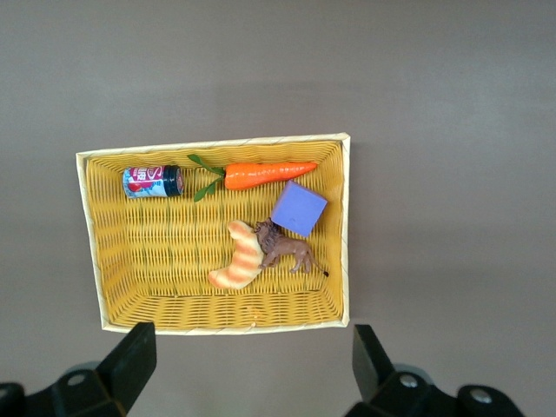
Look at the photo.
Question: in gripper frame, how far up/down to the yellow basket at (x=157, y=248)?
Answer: In the gripper frame, the vertical correction needed to align with the yellow basket at (x=157, y=248) is 5.0 centimeters down.

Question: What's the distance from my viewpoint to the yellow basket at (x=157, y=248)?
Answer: The yellow basket at (x=157, y=248) is at a depth of 55.9 centimeters.

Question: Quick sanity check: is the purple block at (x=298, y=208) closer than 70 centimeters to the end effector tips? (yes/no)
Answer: yes

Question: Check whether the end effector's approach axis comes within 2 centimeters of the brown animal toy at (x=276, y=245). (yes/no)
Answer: no

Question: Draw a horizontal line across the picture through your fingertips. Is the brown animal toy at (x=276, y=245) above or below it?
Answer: In the picture, the brown animal toy at (x=276, y=245) is above the fingertips.

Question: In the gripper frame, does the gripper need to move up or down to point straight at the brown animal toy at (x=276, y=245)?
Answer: To aim directly at the brown animal toy at (x=276, y=245), the end effector must shift, in its own frame, down.

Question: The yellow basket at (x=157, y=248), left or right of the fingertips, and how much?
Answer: For the fingers to line up with the yellow basket at (x=157, y=248), the hand should shift 19.0 centimeters to the left.

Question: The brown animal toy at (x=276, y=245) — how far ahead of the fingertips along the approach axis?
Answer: The along-axis distance from the fingertips to the brown animal toy at (x=276, y=245) works out to 35.7 centimeters.

